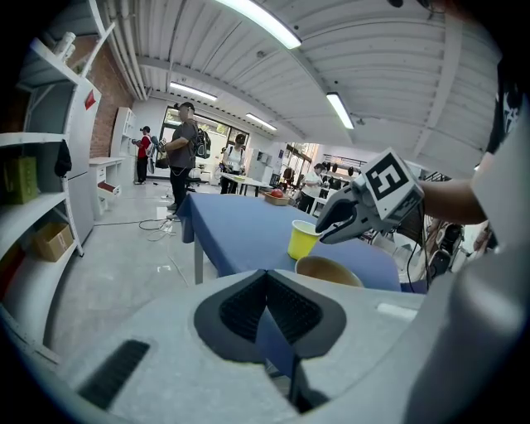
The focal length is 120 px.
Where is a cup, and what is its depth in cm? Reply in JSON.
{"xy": [304, 238], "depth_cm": 26.0}
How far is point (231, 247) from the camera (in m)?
0.26
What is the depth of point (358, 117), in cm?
203.6
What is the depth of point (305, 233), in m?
0.26
